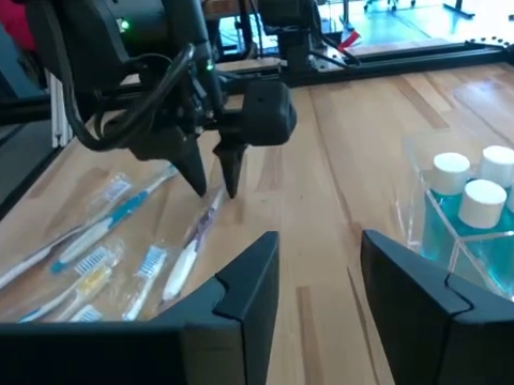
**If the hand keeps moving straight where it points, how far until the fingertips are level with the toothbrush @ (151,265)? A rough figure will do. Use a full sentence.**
Moving straight along its axis, the tool tip reaches the level of the toothbrush @ (151,265) after 17 centimetres.

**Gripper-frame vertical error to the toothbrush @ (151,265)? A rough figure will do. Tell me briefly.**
You'd move 11 centimetres down.

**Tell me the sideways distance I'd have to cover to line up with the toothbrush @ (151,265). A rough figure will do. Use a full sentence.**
Centering the tool tip on the toothbrush @ (151,265) calls for a sideways translation of 13 centimetres left.

